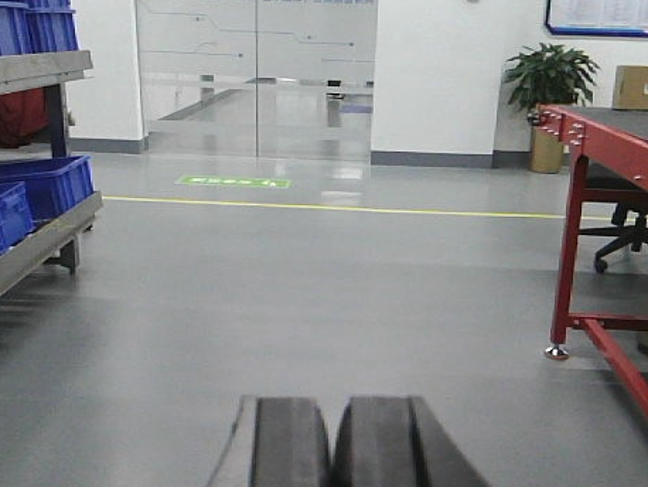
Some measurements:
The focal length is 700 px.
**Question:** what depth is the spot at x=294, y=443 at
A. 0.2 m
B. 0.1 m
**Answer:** B. 0.1 m

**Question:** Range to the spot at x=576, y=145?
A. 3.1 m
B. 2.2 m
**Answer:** B. 2.2 m

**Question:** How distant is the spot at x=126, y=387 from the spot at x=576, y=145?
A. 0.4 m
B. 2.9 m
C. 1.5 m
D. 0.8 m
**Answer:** C. 1.5 m

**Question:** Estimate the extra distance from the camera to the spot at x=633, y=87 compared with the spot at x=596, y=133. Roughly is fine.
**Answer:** 0.4 m

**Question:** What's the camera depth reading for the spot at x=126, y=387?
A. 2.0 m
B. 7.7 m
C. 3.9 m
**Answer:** A. 2.0 m

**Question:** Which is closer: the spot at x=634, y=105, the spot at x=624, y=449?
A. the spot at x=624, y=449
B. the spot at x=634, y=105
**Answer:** A. the spot at x=624, y=449

